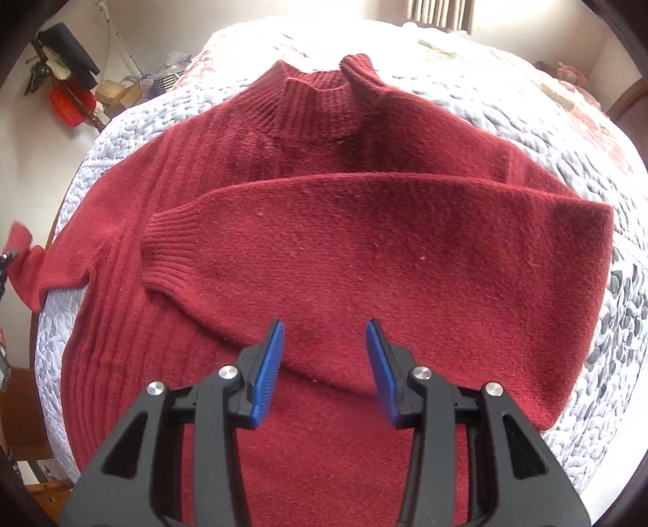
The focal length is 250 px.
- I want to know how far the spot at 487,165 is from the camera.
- 12.5 cm
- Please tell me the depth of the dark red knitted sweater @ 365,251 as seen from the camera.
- 15.8 cm
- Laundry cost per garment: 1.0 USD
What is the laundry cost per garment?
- The laundry cost is 1.0 USD per garment.
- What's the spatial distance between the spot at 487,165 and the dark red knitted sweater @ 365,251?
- 10.2 cm
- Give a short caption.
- Robot gripper over a red sweater
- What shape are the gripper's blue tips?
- Narrow, straight strips
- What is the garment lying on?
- It is lying on a bed with a pale quilted cover.
